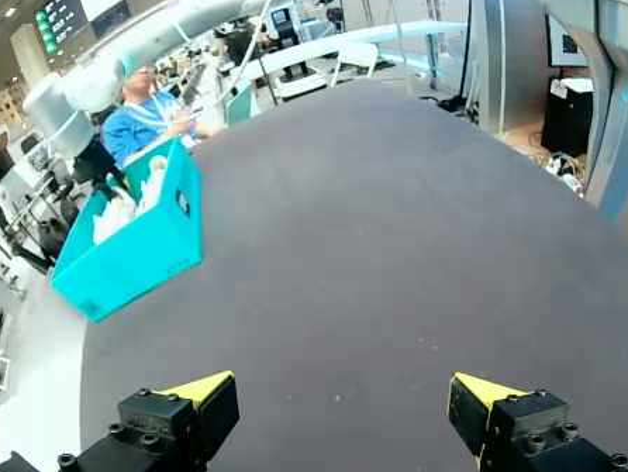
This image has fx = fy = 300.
How far from the camera would you say the shoebox @ 144,251 is?
a: 17.6 inches b: 8.3 inches
a
Depth of pixel 366,54 from the viewer?
a: 62.5 inches b: 6.0 inches c: 13.1 inches d: 28.7 inches
a
Give the depth of pixel 575,344 relative to the camera.
a: 67.4 inches b: 8.8 inches c: 34.2 inches d: 17.3 inches
b
Tell me the distance between the camera and pixel 328,328.
a: 13.5 inches b: 28.7 inches c: 60.7 inches
a
Estimate how far from the lens pixel 565,114 is.
a: 76.6 inches b: 113.1 inches c: 35.2 inches d: 51.9 inches
d
How much distance lies between the shoebox @ 144,251 and pixel 366,54, point to point?
a: 284.6 inches b: 139.1 inches c: 68.0 inches
c
How much distance separates the camera from pixel 555,282?
a: 11.2 inches b: 6.6 inches
a
